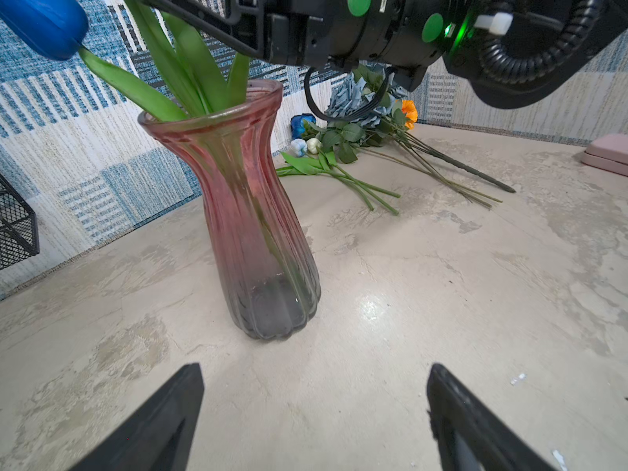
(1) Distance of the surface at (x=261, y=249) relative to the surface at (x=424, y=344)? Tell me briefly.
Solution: 0.177 m
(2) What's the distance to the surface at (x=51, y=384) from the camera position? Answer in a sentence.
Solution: The depth is 0.284 m.
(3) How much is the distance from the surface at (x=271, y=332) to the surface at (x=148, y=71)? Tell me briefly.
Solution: Around 0.485 m.
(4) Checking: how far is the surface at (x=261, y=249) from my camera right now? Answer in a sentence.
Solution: I'd estimate 0.222 m.
